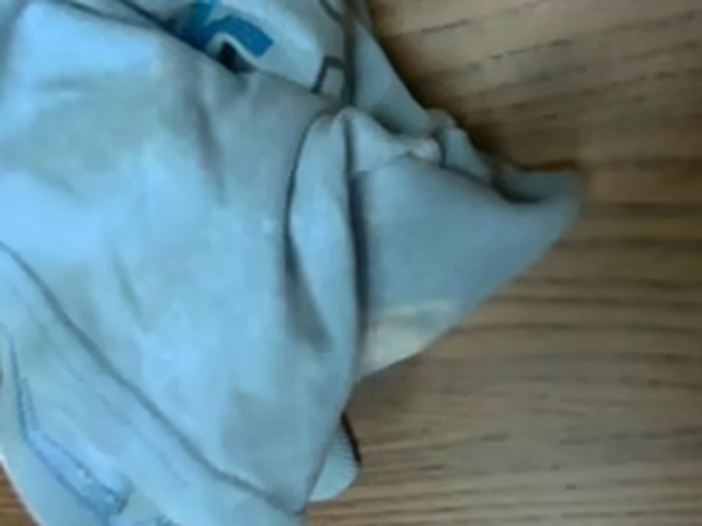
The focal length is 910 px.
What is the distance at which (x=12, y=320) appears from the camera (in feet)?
0.650

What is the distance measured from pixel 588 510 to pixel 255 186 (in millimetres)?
125

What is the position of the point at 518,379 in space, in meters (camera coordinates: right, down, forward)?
(0.041, 0.029, 0.225)

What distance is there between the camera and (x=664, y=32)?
0.629 feet

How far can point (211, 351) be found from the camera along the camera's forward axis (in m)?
0.175

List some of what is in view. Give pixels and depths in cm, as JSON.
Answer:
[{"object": "shirt", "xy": [96, 202], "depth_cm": 18.1}]

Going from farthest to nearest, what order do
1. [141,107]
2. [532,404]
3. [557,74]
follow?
[532,404], [557,74], [141,107]

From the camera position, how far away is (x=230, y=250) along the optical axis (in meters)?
0.171

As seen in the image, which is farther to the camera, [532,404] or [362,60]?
[532,404]

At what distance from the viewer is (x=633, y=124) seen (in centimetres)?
19.9

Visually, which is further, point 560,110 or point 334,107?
point 560,110

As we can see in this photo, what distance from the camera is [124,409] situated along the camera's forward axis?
0.604ft

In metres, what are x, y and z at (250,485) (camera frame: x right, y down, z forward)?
(-0.020, 0.045, 0.180)

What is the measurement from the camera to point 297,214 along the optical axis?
17.1cm

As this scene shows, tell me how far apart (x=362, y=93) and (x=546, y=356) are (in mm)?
79

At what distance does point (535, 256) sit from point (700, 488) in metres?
0.083

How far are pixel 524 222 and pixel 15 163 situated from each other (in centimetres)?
10.5

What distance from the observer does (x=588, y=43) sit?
197 mm
